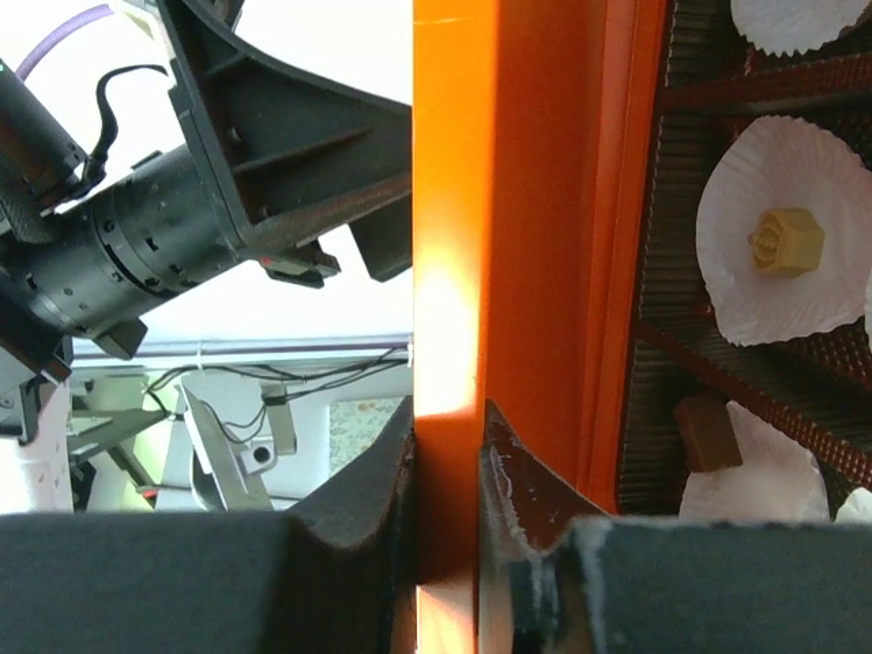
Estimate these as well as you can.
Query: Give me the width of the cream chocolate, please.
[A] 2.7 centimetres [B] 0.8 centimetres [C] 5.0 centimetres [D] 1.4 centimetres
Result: A
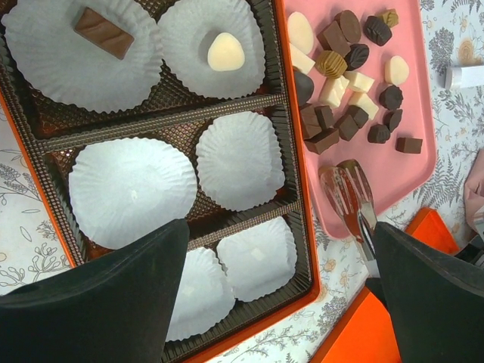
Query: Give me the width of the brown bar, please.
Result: 2.1 centimetres
